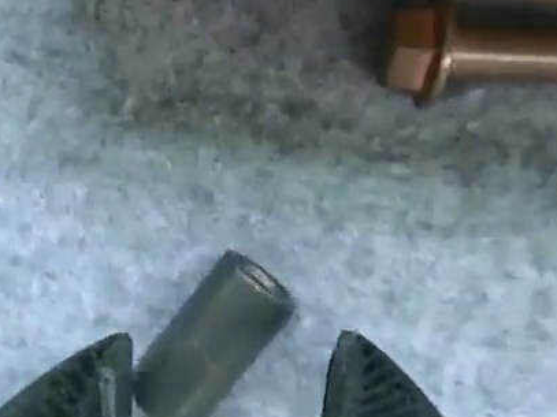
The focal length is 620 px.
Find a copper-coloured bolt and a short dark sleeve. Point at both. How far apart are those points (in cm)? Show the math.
Copper-coloured bolt: at (507, 49), depth ≈ 11.8 cm
Short dark sleeve: at (212, 343), depth ≈ 12.8 cm
Offset across the image ≈ 7.9 cm
Depth offset = 12.8 - 11.8 = 1.0 cm
Straight-line distance = √(offset across the image² + depth offset²) = √(7.9² + 1.0²) = 8.0 cm
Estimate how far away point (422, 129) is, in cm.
12.7
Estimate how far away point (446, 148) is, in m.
0.126
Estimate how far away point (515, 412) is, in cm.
12.7
